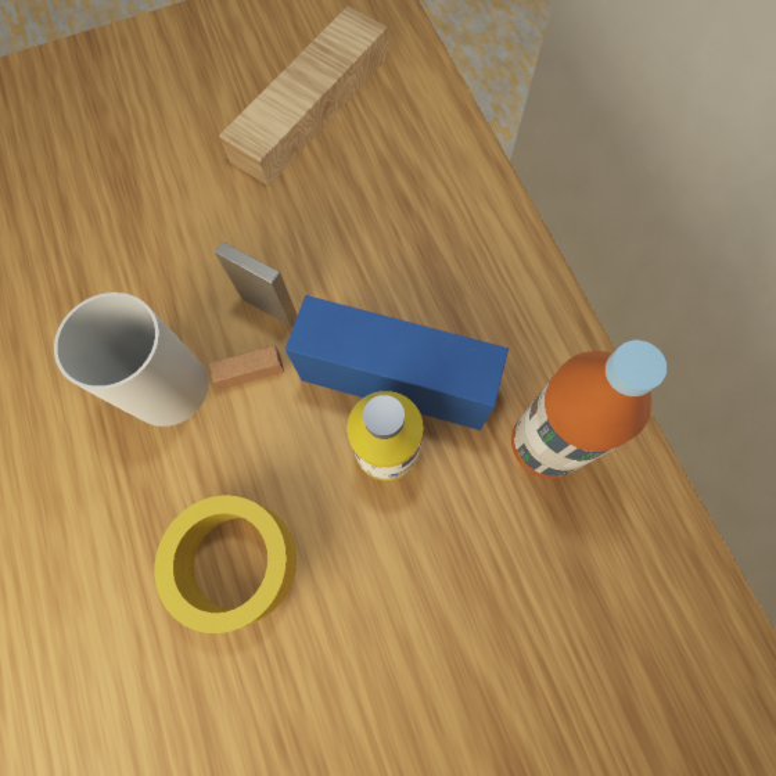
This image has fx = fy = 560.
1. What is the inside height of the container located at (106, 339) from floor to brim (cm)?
12
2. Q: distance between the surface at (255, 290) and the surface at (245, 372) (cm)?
8
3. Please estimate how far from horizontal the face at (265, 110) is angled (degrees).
0
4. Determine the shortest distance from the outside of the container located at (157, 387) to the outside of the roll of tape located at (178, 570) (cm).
9
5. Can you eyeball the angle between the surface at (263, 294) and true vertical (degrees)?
0
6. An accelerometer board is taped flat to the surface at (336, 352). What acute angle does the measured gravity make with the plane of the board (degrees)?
90
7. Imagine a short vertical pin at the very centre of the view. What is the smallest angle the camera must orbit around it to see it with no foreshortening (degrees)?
72
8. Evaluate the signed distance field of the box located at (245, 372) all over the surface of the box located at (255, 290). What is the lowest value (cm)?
3
